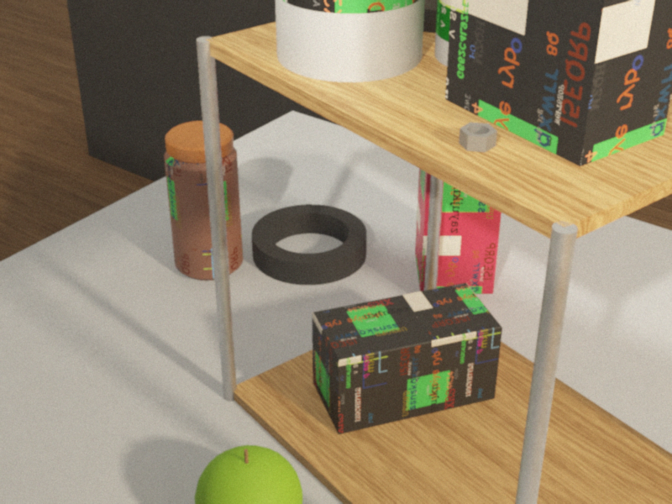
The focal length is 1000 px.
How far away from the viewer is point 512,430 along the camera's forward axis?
737mm

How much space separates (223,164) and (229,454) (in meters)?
0.306

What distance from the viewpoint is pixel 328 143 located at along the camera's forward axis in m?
1.172

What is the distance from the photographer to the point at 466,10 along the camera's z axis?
510 millimetres

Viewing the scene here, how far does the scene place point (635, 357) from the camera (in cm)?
82.6

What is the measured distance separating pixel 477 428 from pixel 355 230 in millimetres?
277

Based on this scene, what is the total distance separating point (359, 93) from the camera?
1.822 feet

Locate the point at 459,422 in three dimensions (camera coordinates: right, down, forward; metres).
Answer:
(0.093, 0.128, 0.744)

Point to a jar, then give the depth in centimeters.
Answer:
(195, 200), 87.2 centimeters

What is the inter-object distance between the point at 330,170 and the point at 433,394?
0.426 meters

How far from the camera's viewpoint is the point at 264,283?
920 mm

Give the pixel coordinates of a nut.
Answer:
[477, 137]

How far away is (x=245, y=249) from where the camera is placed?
97.0cm

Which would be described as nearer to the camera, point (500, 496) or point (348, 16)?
point (348, 16)

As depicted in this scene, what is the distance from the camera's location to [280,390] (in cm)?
77.6

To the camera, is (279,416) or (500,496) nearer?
(500,496)

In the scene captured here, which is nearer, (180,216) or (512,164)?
(512,164)

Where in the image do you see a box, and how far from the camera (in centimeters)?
(404, 356), 71.4 centimeters

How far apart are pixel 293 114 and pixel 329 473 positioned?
2.082 ft

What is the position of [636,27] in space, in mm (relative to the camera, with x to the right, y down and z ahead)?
(138, -103, 457)
